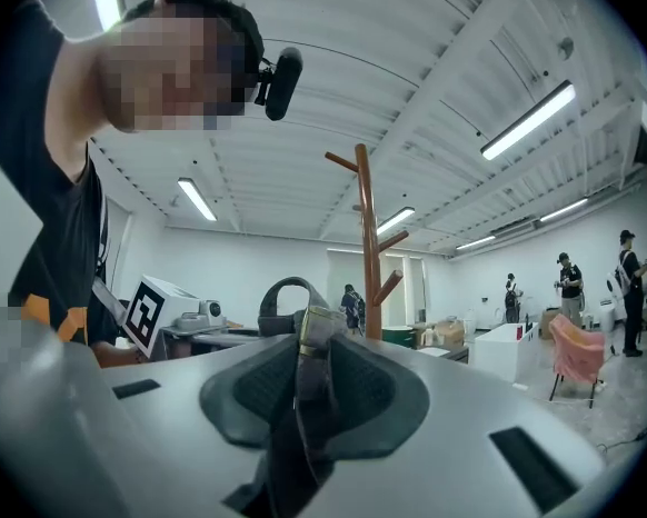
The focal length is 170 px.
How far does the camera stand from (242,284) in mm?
3351

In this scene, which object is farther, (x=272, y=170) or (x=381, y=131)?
(x=272, y=170)

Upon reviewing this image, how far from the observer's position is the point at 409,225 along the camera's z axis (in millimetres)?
3654

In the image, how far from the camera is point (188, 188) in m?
1.593

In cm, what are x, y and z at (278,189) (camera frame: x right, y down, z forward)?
(-70.3, -108.2, 244.1)

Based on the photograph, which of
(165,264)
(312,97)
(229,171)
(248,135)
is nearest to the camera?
(312,97)

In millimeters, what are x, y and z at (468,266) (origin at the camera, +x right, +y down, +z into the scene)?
(4479, 275, 4275)

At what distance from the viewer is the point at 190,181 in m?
1.530

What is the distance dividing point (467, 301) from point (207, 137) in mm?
6857

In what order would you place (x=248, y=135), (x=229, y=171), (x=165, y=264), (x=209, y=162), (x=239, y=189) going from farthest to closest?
(x=165, y=264)
(x=239, y=189)
(x=229, y=171)
(x=209, y=162)
(x=248, y=135)

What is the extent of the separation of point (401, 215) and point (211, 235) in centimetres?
388.5

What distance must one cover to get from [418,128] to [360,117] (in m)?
0.657

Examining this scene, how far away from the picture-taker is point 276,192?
2519 millimetres

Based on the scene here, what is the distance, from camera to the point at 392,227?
3710 millimetres

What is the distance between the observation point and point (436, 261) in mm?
4696

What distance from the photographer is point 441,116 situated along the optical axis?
116.9 cm

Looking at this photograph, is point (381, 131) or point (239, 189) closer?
point (381, 131)

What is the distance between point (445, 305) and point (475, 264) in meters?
1.541

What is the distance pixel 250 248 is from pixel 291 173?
2090mm

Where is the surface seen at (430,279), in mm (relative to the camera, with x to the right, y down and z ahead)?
(3174, 636, 4502)

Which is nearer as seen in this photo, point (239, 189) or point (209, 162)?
point (209, 162)

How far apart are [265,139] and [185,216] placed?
8.744 feet

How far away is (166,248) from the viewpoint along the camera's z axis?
9.579ft
